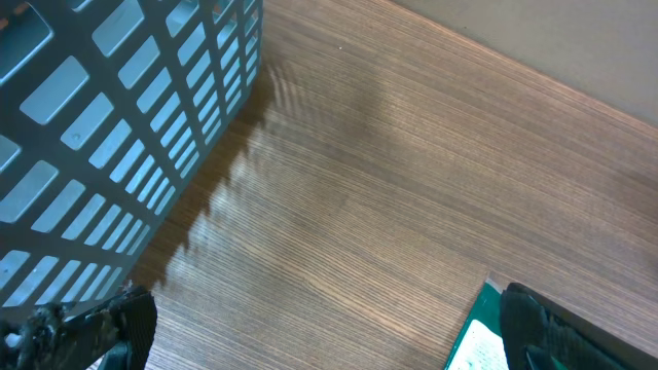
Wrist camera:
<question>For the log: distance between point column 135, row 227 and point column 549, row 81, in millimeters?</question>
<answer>Approx. 504 millimeters.</answer>
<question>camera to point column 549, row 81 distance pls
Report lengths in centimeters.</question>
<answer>Approx. 44 centimeters.</answer>
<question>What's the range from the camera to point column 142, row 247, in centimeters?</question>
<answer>Approx. 27 centimeters.</answer>
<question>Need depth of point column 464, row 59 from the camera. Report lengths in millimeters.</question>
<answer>Approx. 434 millimeters.</answer>
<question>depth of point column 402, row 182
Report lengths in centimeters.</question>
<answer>Approx. 36 centimeters.</answer>
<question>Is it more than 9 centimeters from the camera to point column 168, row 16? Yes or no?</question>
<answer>Yes.</answer>
